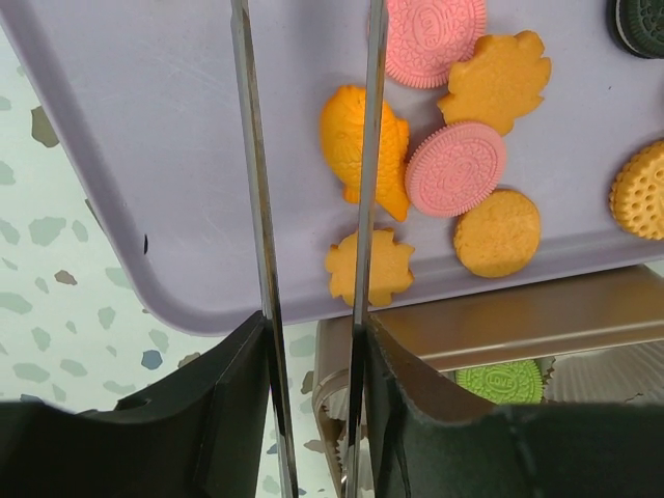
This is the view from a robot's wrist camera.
The range from the camera to the surface at (147, 230) is 197 mm.
The camera is separated from the surface at (299, 132) by 176 mm.
The distance between the camera and the surface at (70, 80) comes out to 166 mm.
The z-distance from the camera to the surface at (167, 396) is 75 mm.
